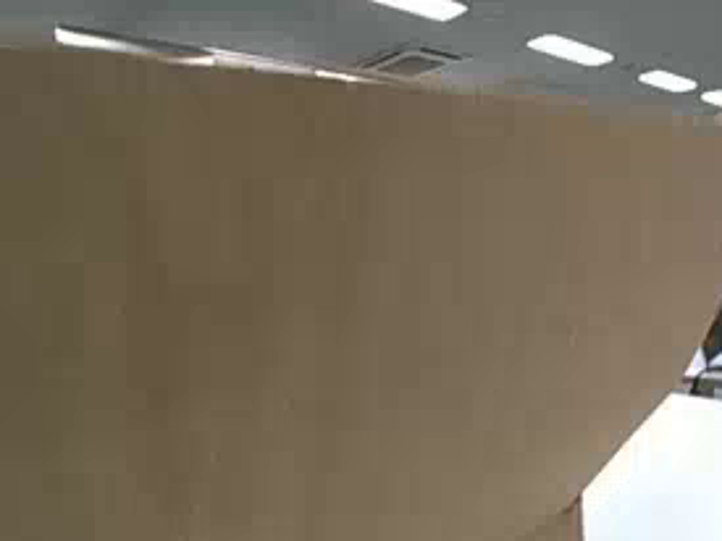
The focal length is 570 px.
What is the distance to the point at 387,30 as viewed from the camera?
480.4 centimetres

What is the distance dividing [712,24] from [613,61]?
1.08 m

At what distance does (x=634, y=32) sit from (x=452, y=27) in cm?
180.9

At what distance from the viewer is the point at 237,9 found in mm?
4183

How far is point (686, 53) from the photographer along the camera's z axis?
5.85 meters

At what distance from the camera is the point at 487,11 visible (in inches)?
180.11

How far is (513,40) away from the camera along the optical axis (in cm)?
523.5

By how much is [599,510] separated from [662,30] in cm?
607.7

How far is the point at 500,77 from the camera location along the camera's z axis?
6343 millimetres

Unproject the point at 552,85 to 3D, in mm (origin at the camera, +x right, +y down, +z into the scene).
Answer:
(2302, -2218, 6720)

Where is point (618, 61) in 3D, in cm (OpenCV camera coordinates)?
(280.2, -227.2, 604.6)

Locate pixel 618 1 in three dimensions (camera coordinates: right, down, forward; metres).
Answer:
(2.076, -2.172, 4.481)

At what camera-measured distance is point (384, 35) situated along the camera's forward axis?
16.171ft

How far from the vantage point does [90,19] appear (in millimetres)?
4178

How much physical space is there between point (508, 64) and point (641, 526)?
6228 millimetres

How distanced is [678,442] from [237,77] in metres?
0.41

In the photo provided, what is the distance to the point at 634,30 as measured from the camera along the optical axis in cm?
515.1

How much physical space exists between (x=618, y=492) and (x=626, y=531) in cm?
4.6
